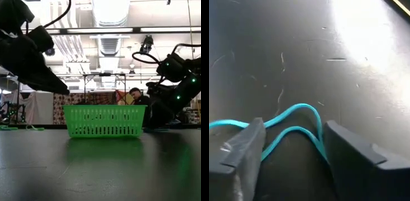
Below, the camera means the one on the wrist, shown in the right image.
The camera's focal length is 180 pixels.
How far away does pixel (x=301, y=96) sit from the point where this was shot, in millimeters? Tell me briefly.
Pixel (x=301, y=96) has a depth from the camera of 123 millimeters.
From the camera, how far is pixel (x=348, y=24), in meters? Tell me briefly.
The depth of pixel (x=348, y=24) is 0.157 meters.
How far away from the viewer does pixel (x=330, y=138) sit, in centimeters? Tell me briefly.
The distance between the lens and pixel (x=330, y=138) is 9.5 centimeters.
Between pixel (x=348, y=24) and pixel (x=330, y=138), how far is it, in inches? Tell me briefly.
distance from pixel (x=330, y=138) to pixel (x=348, y=24) is roughly 4.1 inches
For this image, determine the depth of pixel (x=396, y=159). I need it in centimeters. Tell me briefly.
Pixel (x=396, y=159) is at a depth of 6.9 centimeters.
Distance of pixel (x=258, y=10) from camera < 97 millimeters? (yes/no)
No
